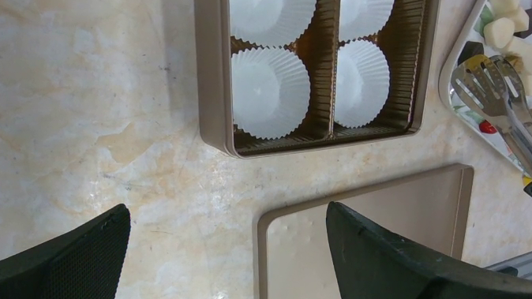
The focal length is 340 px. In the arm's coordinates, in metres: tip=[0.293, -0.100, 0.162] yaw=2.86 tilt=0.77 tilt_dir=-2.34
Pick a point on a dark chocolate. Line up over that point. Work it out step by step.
Dark chocolate: at (474, 49)
Spot straight below the gripper: (154, 156)
Gap right in the image ≈ 0.371 m
Gap up in the image ≈ 0.103 m
Image right, in the arm's axes = (cos(yaw), sin(yaw)) = (cos(2.86), sin(2.86)) = (-0.961, 0.278)
Image up, in the arm's axes = (-sin(yaw), cos(yaw)) = (-0.278, -0.961)
Move = gap right × image right + gap up × image up = 0.371 × (-0.961, 0.278) + 0.103 × (-0.278, -0.961) = (-0.385, 0.004) m
Target = tip + move = (0.293, -0.100) + (-0.385, 0.004) = (-0.092, -0.096) m
Length of the move = √((-0.385)² + 0.004²) = 0.385 m
Lined up before the move (within 0.02 m)? 0.385 ≥ 0.02, so no
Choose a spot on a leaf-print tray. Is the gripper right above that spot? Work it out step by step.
Leaf-print tray: at (474, 23)
Spot straight below the gripper: (154, 156)
Gap right in the image ≈ 0.351 m
Gap up in the image ≈ 0.129 m
Image right, in the arm's axes = (cos(yaw), sin(yaw)) = (cos(2.86), sin(2.86)) = (-0.961, 0.278)
Image up, in the arm's axes = (-sin(yaw), cos(yaw)) = (-0.278, -0.961)
Move = gap right × image right + gap up × image up = 0.351 × (-0.961, 0.278) + 0.129 × (-0.278, -0.961) = (-0.373, -0.026) m
Target = tip + move = (0.293, -0.100) + (-0.373, -0.026) = (-0.080, -0.126) m
Length of the move = √((-0.373)² + (-0.026)²) = 0.374 m
Lined up (within 0.02 m)? 0.374 ≥ 0.02, so no
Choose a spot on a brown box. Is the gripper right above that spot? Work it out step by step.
Brown box: at (405, 40)
Spot straight below the gripper: (154, 156)
Gap right in the image ≈ 0.227 m
Gap up in the image ≈ 0.100 m
Image right, in the arm's axes = (cos(yaw), sin(yaw)) = (cos(2.86), sin(2.86)) = (-0.961, 0.278)
Image up, in the arm's axes = (-sin(yaw), cos(yaw)) = (-0.278, -0.961)
Move = gap right × image right + gap up × image up = 0.227 × (-0.961, 0.278) + 0.100 × (-0.278, -0.961) = (-0.246, -0.033) m
Target = tip + move = (0.293, -0.100) + (-0.246, -0.033) = (0.047, -0.133) m
Length of the move = √((-0.246)² + (-0.033)²) = 0.248 m
Lined up (within 0.02 m)? 0.248 ≥ 0.02, so no
